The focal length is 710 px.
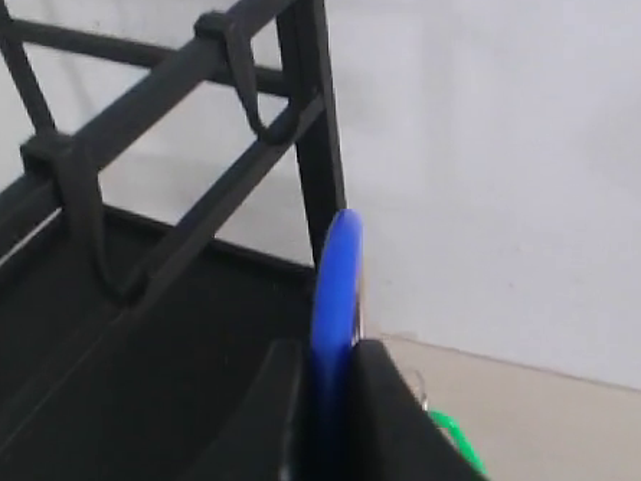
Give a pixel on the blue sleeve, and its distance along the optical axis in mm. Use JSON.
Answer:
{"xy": [336, 306], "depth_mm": 117}

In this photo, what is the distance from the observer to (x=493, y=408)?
0.568 meters

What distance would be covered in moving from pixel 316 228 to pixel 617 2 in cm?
19.9

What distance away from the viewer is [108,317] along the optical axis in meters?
0.237

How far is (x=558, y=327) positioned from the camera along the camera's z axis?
0.549 m

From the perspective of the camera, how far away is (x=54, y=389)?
0.732 feet

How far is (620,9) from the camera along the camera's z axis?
36.7 cm

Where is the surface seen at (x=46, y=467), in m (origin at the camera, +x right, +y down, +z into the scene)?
(-0.138, 0.114, 0.371)

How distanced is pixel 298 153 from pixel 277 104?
0.137 metres

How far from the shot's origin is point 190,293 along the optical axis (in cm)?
45.3

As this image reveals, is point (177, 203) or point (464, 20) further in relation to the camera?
point (177, 203)

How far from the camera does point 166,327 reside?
0.434 m

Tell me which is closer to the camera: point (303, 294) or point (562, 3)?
point (562, 3)

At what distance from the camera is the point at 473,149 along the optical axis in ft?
1.519

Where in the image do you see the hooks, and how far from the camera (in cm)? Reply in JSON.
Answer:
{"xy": [244, 66], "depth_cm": 25.9}

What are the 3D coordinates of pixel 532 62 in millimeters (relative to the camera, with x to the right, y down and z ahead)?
(123, -103, 406)

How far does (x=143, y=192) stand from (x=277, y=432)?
0.560 meters

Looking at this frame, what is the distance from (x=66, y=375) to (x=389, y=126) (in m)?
0.302

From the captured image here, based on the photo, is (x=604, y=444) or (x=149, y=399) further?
(x=604, y=444)
